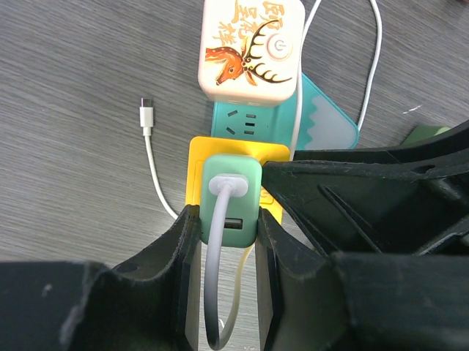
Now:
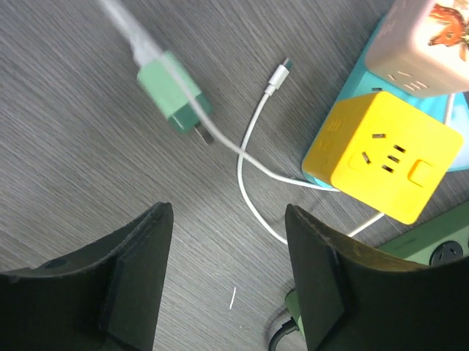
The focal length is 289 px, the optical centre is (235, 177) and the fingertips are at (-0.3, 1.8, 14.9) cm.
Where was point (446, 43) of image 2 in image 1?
[232, 77]
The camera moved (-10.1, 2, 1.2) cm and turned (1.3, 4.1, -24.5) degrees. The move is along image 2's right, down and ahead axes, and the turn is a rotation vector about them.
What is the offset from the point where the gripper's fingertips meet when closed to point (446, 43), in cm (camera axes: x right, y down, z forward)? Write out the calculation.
Same point in image 1: (232, 77)
Lens distortion: small
Corrected for the turn = (232, 77) rotated by (-1.3, -4.1, 24.5) degrees = (252, 88)
Shift in x = 252 − 446 = -194 px
Pixels from centre = 252 − 235 = 17 px
Depth = (focal length × move right − pixels from centre × move ahead) / shift = (289 × (-10.1) − 17 × 1.2) / (-194) = (-2918.9 − 20.4) / (-194) = -2939.3 / (-194) = 15.2 cm
Right of the camera ≈ 11.3 cm
Down from the camera ≈ -7.1 cm
Offset = (right, down, depth) − fingertips = (11.3, -7.1, 15.2) − (-0.3, 1.8, 14.9) = (11.6, -8.9, 0.3) cm
Between the fingers? no
